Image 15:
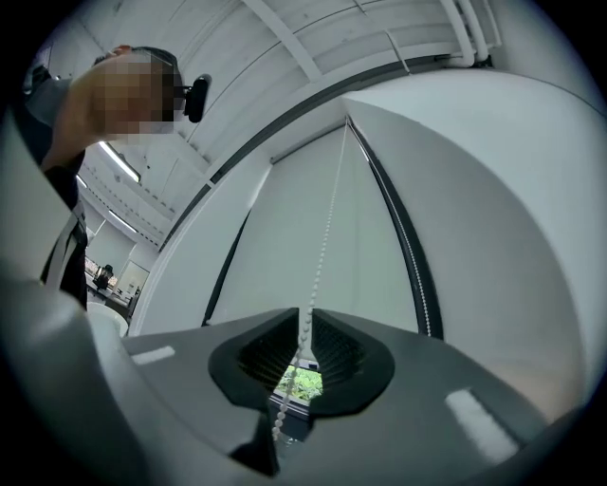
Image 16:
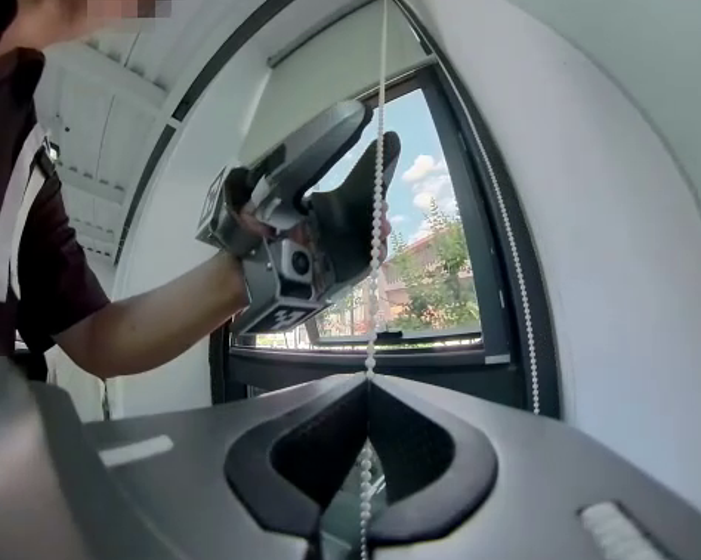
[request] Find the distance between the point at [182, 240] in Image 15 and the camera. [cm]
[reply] 51 centimeters.
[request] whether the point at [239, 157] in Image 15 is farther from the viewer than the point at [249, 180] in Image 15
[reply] Yes.
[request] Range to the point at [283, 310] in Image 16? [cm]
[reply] 16 centimeters.
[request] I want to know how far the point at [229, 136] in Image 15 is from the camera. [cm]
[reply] 129 centimeters.
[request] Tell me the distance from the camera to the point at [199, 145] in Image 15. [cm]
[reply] 137 centimeters.
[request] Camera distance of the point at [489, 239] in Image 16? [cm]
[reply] 28 centimeters.
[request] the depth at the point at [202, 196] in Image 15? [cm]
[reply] 187 centimeters.
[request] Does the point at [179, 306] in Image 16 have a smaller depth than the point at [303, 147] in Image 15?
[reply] Yes.
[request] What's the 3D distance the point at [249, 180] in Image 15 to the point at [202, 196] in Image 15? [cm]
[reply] 155 centimeters.
